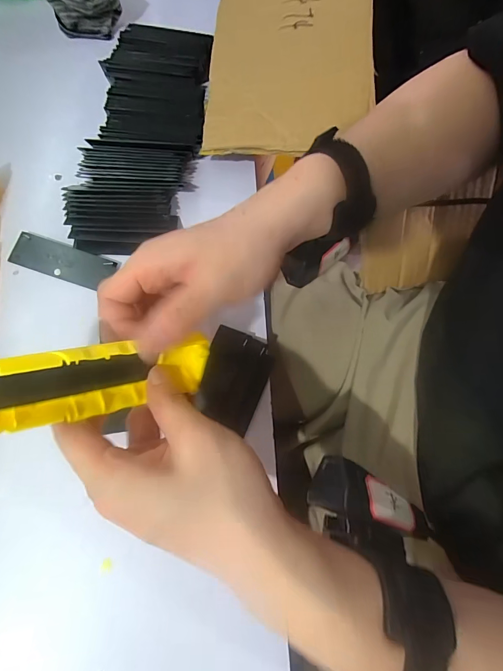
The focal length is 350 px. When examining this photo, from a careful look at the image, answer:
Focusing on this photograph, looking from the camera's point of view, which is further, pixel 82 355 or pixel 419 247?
pixel 419 247

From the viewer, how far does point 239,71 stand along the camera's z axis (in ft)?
1.028

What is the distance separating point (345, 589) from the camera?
17.7 centimetres

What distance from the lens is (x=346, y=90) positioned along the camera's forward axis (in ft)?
0.979

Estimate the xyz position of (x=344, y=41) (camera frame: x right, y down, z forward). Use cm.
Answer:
(8.4, -26.9, 30.4)

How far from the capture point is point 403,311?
1.060 feet

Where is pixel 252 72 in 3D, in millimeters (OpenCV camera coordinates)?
(0, -249, 312)

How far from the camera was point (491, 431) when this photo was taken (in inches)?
9.28

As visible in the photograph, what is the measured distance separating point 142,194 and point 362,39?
0.244 metres

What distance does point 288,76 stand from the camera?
30.6 centimetres

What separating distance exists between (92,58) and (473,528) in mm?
542

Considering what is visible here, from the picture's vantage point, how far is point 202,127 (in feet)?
1.056

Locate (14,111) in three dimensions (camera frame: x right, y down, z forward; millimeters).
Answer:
(-249, -237, 335)

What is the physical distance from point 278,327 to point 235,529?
194 mm

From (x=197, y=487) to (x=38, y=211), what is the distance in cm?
29.4

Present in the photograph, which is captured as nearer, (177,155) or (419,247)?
(177,155)

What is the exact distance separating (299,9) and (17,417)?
0.405 meters

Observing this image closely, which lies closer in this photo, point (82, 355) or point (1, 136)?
point (82, 355)

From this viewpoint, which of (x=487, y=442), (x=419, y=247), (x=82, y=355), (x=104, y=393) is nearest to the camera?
(x=82, y=355)

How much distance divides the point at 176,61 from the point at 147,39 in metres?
0.046

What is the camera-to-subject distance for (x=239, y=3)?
1.070 feet

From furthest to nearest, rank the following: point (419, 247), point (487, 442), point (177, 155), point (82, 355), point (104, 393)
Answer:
point (419, 247) → point (177, 155) → point (487, 442) → point (104, 393) → point (82, 355)

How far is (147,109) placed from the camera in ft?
1.041
